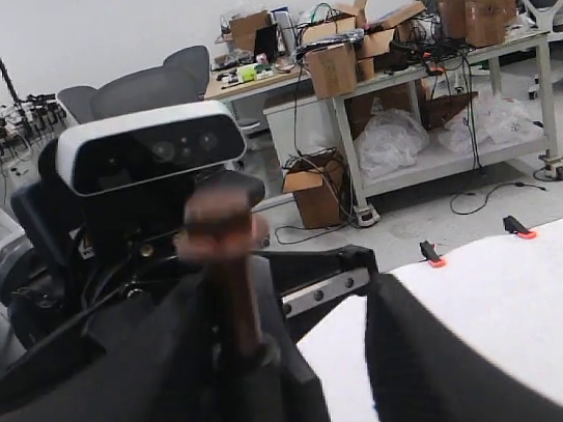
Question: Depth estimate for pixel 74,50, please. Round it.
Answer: 3.5 m

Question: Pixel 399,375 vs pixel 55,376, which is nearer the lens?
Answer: pixel 399,375

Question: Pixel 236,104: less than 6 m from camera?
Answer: yes

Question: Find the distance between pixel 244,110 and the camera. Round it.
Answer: 3.1 m

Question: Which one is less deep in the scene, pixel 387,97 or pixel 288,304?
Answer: pixel 288,304

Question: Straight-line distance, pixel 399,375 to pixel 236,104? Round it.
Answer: 3.1 m

